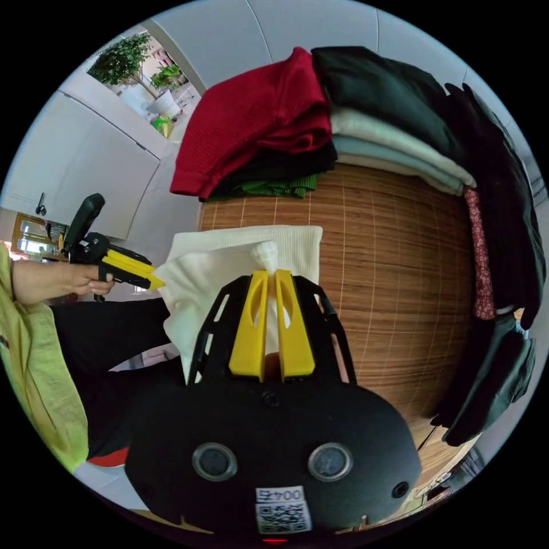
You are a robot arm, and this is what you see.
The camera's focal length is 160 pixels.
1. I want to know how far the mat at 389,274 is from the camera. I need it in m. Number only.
0.291
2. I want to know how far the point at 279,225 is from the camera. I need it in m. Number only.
0.323
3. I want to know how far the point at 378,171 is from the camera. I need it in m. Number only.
0.293
